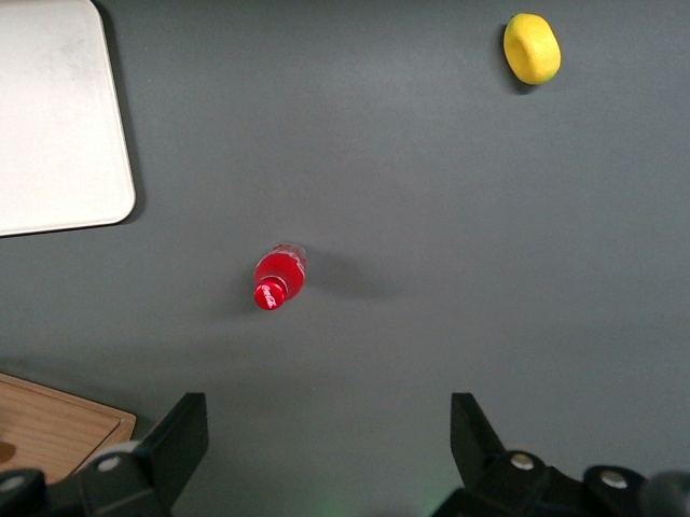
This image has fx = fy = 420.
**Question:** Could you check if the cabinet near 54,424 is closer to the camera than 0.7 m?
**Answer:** yes

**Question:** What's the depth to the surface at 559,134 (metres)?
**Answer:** around 0.54 m

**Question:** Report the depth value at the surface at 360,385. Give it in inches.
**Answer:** around 23 in

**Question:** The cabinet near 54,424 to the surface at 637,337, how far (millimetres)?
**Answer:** around 806 mm

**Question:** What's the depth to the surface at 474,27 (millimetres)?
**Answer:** around 518 mm

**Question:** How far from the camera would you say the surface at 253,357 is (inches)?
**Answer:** around 23 in

